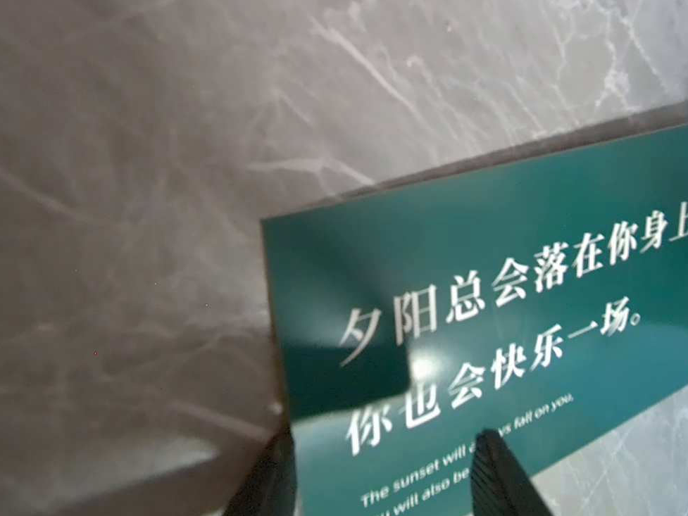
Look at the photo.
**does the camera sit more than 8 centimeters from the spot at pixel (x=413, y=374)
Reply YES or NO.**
YES

